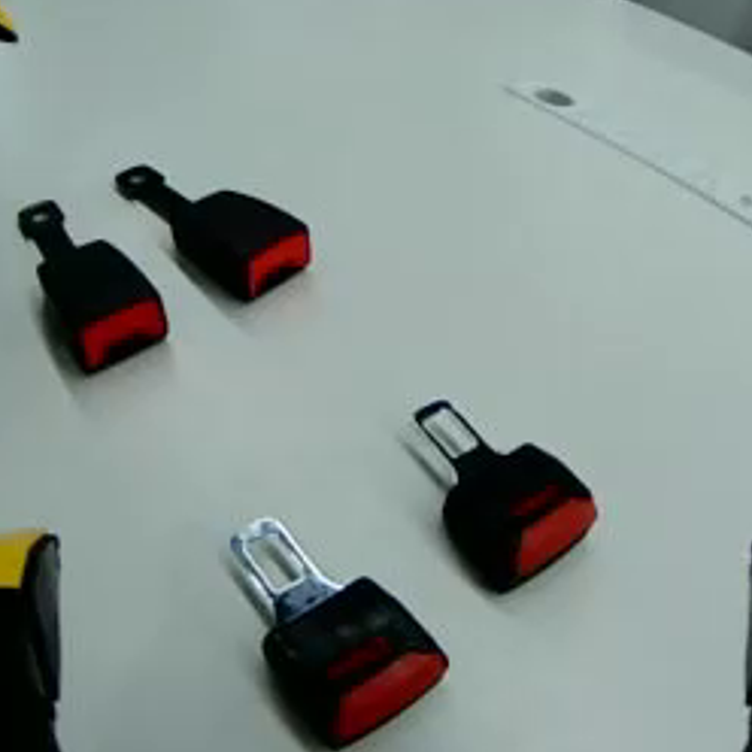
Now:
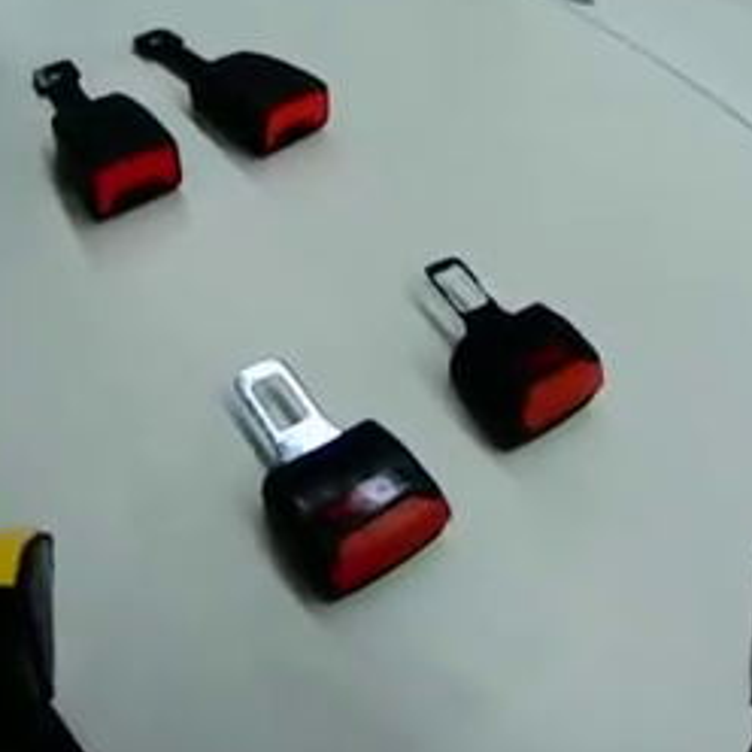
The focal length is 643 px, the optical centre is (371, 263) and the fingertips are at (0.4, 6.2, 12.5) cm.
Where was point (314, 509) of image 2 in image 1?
[316, 666]
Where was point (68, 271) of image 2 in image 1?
[63, 427]
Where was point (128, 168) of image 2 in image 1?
[114, 322]
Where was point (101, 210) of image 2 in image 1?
[91, 364]
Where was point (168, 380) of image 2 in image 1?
[168, 536]
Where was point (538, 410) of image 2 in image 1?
[531, 554]
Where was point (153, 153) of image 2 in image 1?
[138, 306]
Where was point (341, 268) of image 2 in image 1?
[332, 415]
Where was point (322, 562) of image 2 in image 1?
[326, 715]
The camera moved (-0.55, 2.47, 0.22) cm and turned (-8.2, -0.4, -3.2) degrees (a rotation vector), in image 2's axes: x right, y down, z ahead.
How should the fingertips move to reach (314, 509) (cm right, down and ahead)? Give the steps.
In image 1: (316, 666)
Lens distortion: too large to triangulate
Estimated depth ≈ 18.9 cm
Right of the camera ≈ -1.8 cm
Down from the camera ≈ 7.6 cm
From the fingertips = (right, down, depth) − fingertips = (-1.8, 7.6, 18.9) − (0.4, 6.2, 12.5) = (-2.2, 1.4, 6.4) cm
Between the fingers? no
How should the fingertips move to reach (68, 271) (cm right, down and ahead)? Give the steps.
In image 1: (63, 427)
Lens distortion: too large to triangulate
Estimated depth ≈ 26.6 cm
Right of the camera ≈ -13.6 cm
Down from the camera ≈ 0.3 cm
From the fingertips = (right, down, depth) − fingertips = (-13.6, 0.3, 26.6) − (0.4, 6.2, 12.5) = (-14.0, -5.9, 14.1) cm
Between the fingers? no
